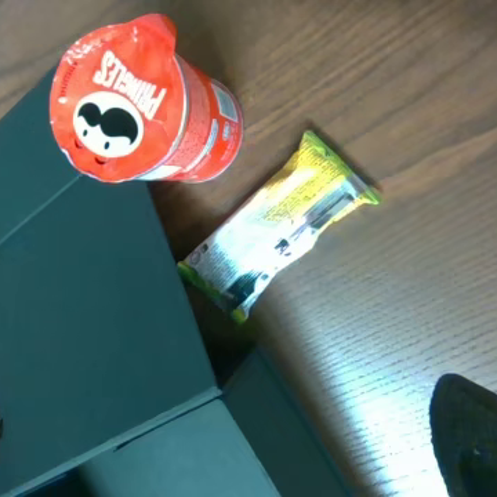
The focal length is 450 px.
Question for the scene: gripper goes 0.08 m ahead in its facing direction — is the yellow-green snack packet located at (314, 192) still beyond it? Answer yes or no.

Yes

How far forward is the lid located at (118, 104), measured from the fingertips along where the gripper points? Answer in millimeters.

142

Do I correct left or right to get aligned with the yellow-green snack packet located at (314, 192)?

right

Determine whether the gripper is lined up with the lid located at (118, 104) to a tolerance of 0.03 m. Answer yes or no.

No

